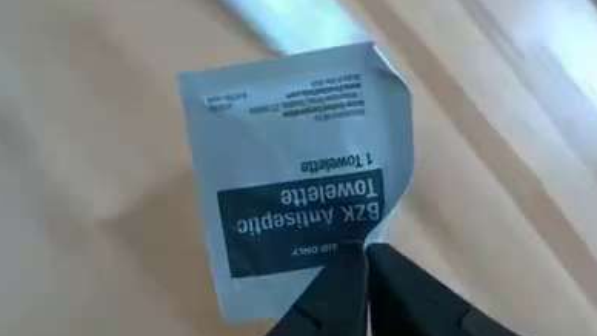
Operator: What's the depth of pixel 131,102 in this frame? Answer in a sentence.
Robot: The z-distance from the camera to pixel 131,102 is 18 centimetres.
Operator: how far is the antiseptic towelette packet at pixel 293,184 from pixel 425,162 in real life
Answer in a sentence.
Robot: Measured point to point, pixel 425,162 and the antiseptic towelette packet at pixel 293,184 are 11 centimetres apart.
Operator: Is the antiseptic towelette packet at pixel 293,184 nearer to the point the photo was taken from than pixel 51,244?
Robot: Yep
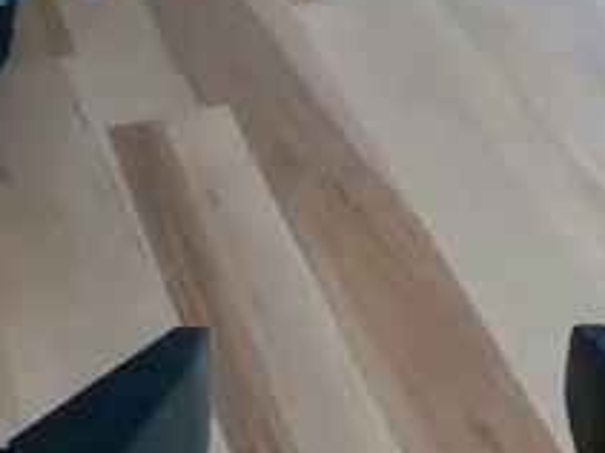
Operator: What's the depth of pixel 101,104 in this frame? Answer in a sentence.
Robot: The z-distance from the camera to pixel 101,104 is 33 centimetres.
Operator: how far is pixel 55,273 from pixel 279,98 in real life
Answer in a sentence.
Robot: Measured point to point, pixel 279,98 and pixel 55,273 are 11 centimetres apart.
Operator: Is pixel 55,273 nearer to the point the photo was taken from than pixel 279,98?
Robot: Yep
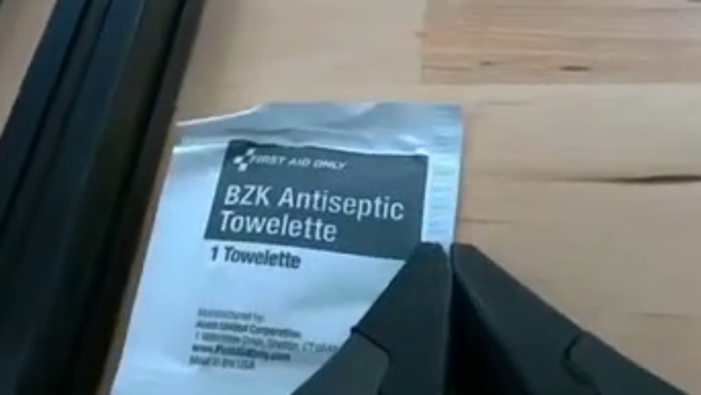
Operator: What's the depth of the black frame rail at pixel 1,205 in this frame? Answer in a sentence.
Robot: The z-distance from the camera to the black frame rail at pixel 1,205 is 10 centimetres.
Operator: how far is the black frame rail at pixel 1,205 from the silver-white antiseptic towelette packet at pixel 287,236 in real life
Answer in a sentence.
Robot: Measured point to point, the silver-white antiseptic towelette packet at pixel 287,236 and the black frame rail at pixel 1,205 are 4 centimetres apart.
